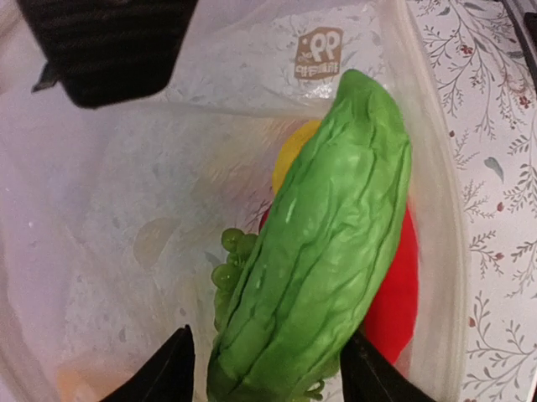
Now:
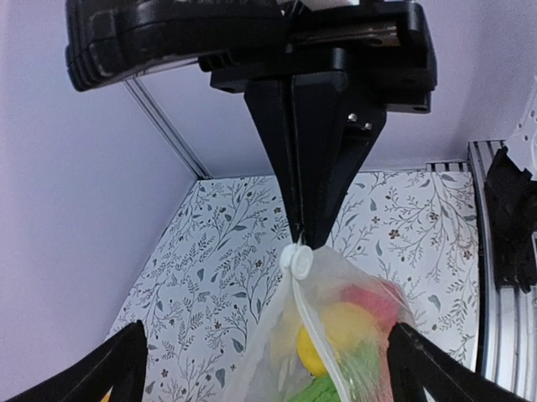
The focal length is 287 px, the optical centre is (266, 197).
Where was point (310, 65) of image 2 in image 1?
moved
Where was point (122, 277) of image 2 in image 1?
[75, 199]
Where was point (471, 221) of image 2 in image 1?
[519, 59]
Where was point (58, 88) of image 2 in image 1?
out of view
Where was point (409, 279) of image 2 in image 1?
[452, 134]
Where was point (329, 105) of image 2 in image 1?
moved
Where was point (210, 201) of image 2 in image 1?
hidden
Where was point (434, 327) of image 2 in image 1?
[499, 207]
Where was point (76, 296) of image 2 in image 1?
[26, 239]
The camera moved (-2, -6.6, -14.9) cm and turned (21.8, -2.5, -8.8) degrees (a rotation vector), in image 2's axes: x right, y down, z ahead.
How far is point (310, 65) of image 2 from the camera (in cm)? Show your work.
In image 1: it moved, so can't triangulate
Depth by eye: about 9.9 cm
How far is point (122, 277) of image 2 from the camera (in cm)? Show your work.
In image 1: (75, 199)
Lens distortion: too large to triangulate
Depth by eye: about 63.1 cm
